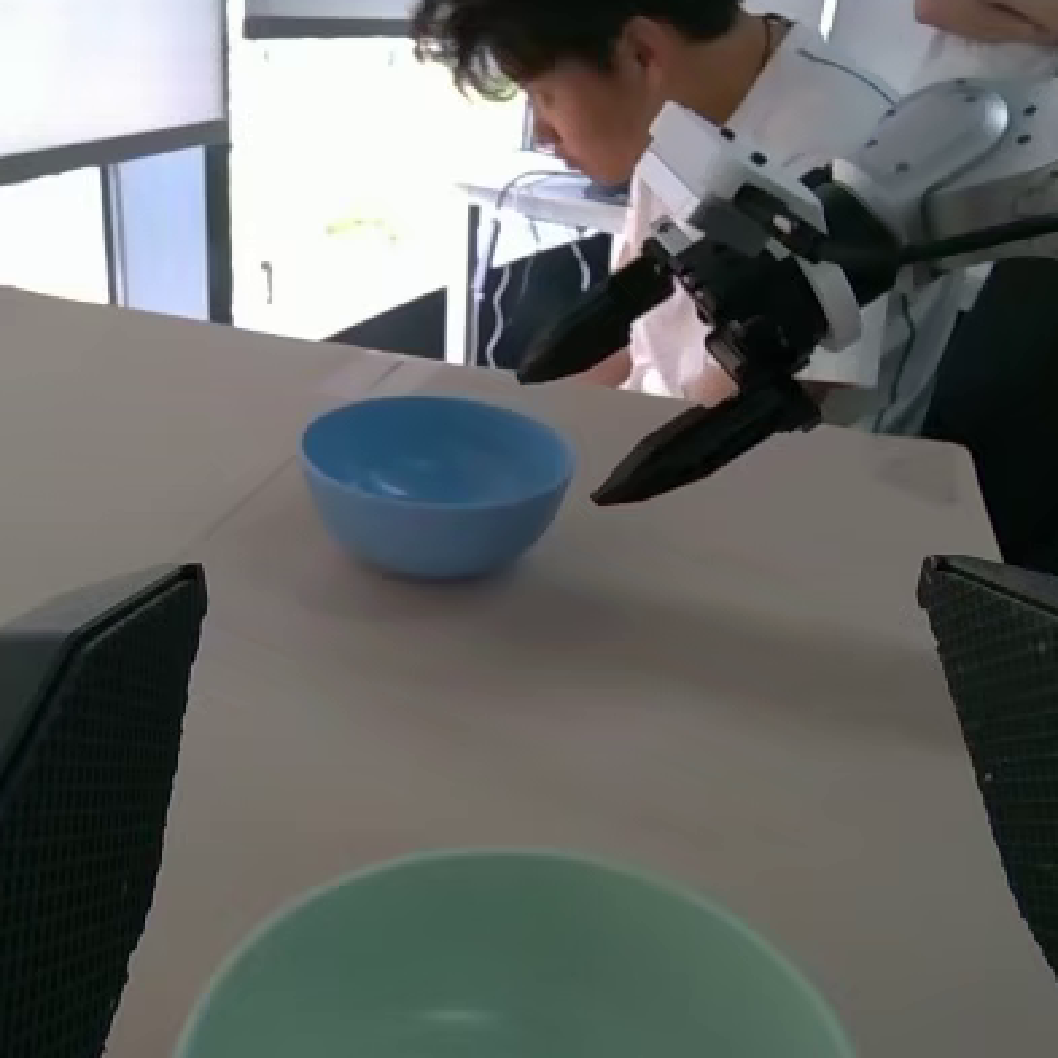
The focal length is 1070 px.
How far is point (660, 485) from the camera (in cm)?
39.1
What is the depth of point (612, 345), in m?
0.431
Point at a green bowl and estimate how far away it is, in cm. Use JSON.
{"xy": [453, 997], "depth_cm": 28.1}
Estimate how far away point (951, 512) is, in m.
0.604
